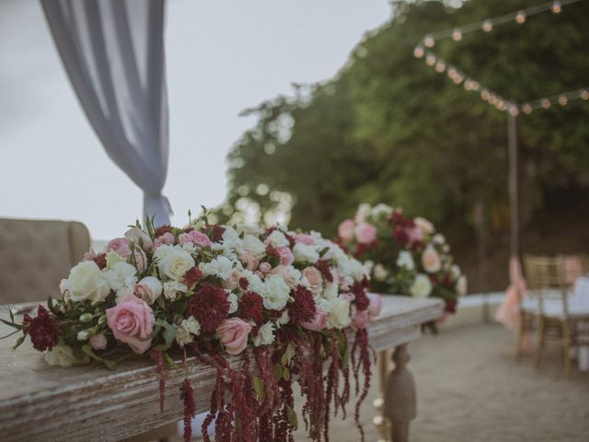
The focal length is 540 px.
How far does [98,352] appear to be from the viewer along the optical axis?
112cm

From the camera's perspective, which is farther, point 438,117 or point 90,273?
point 438,117

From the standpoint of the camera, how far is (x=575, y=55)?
852 cm

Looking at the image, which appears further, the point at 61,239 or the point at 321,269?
the point at 61,239

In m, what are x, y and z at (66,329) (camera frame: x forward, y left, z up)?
(1.10, 0.46, -0.22)

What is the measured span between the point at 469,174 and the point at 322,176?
4739 mm

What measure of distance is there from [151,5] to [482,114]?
27.1ft

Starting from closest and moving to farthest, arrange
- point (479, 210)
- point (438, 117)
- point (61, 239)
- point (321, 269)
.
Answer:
point (321, 269) < point (61, 239) < point (479, 210) < point (438, 117)

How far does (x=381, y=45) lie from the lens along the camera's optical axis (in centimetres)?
1067

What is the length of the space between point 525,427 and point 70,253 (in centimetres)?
312

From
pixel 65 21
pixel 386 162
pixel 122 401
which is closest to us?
pixel 122 401

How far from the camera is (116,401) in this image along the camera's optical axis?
1.04m

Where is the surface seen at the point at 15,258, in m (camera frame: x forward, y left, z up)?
(3.33, 1.72, -0.23)

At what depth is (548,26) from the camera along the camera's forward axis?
8.69 meters

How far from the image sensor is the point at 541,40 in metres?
8.70

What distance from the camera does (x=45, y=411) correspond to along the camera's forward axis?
93 centimetres

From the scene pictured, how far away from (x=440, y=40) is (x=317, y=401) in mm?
9385

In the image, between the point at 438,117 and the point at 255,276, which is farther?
the point at 438,117

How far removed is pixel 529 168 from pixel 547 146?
1469 millimetres

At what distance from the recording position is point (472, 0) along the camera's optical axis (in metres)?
9.59

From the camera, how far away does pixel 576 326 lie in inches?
183

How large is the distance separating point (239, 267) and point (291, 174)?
13522 mm

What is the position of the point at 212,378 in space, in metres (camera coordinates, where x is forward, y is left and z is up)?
(1.22, 0.19, -0.35)
